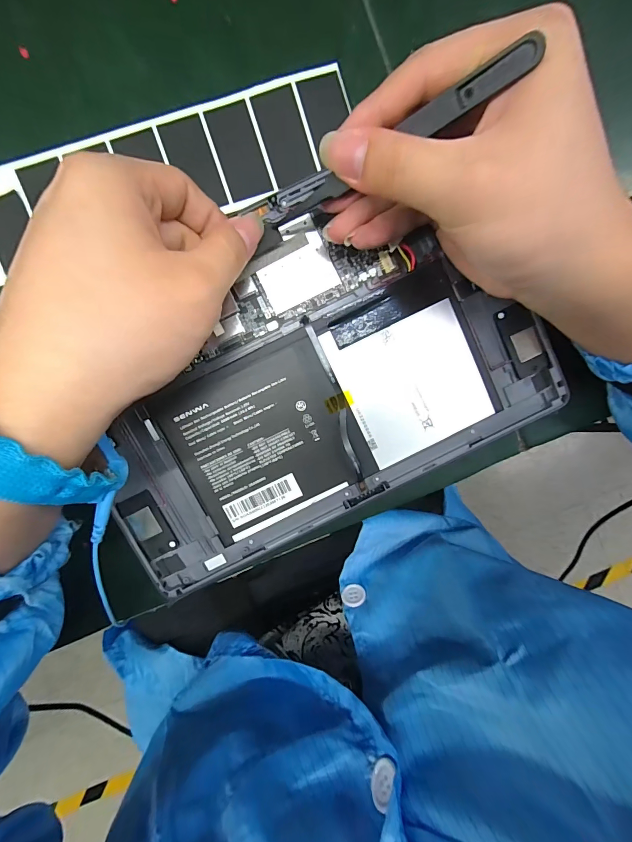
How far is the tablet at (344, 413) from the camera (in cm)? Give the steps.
Endpoints: (125, 536), (539, 318)
Actual size ≈ 25.6 cm
Apparent size = sqrt((539 - 125)^2 + (536 - 318)^2) = 468 px
Focal length ≈ 360 px
Depth = focal length * actual size / apparent size = 360 * 25.6 / 468 = 19.7 cm
